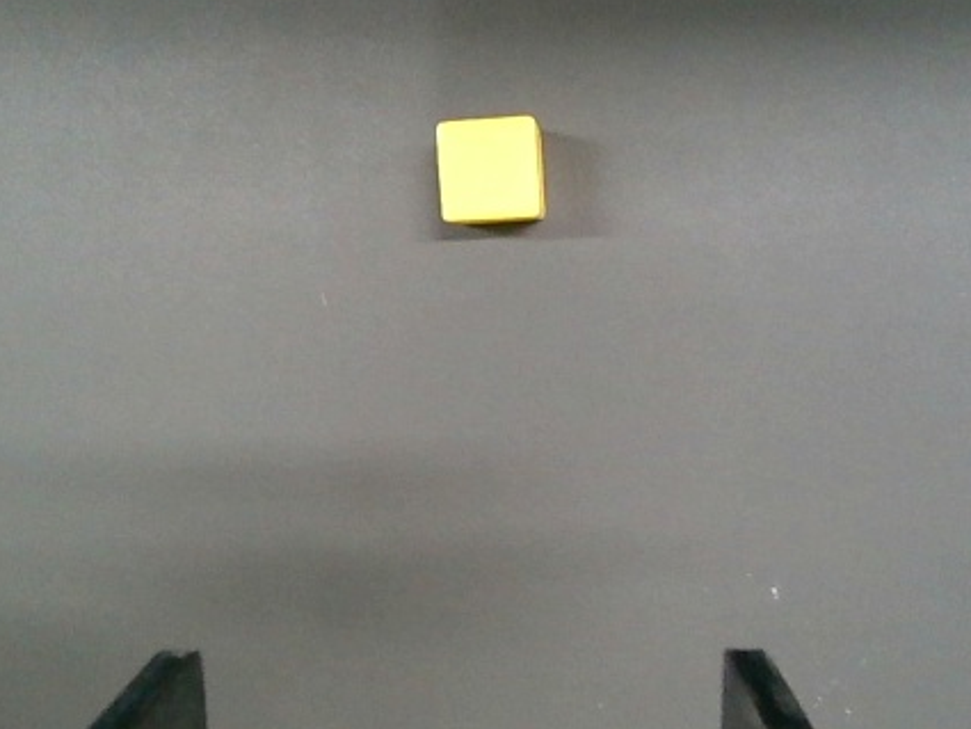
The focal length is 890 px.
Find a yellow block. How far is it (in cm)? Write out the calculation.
Pixel: (490, 158)
Endpoints: (487, 120), (494, 223)
Span in pixels = sqrt((494 - 487)**2 + (223 - 120)**2) = 103 px
Actual span ~ 5.1 cm
Distance from the camera = focal length * actual span / span in pixels = 890 * 5.1 / 103 = 44.1 cm
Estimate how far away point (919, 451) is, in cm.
48.5
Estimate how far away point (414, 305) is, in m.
0.500
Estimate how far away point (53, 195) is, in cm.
51.2
